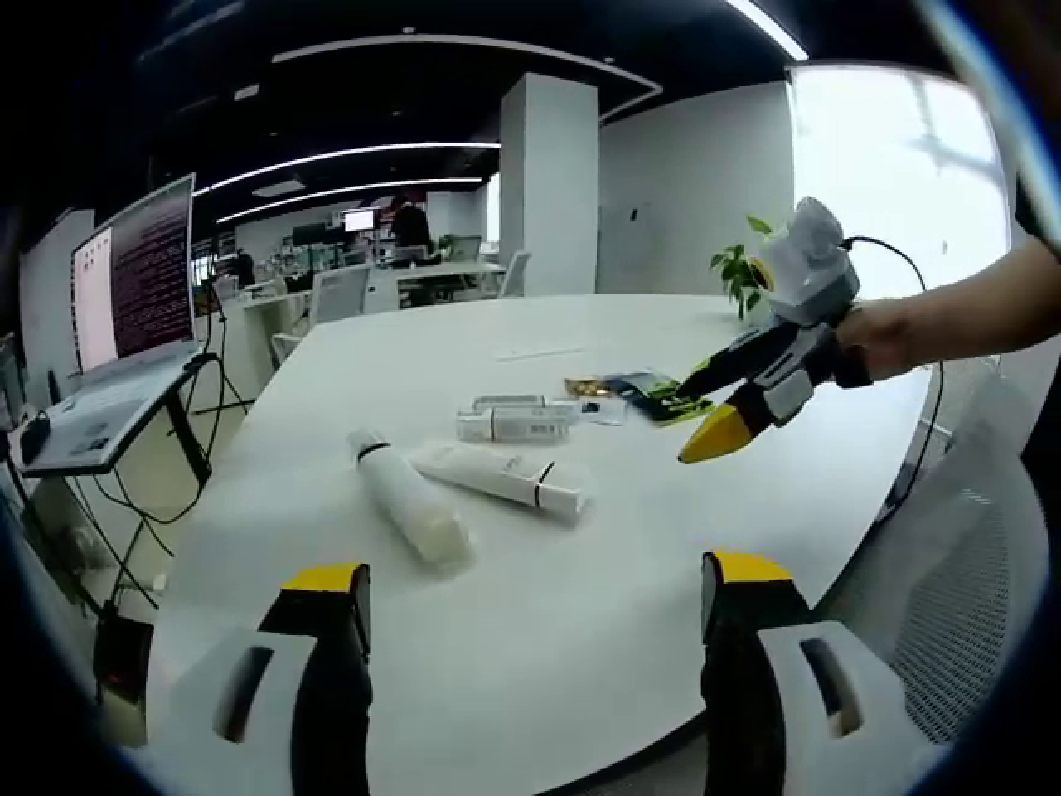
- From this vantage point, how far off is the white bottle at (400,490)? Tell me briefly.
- Looks like 253 millimeters.
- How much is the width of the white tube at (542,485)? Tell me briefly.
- Close to 38 millimeters.
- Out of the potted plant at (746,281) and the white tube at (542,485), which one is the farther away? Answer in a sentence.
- The potted plant is the farther one.
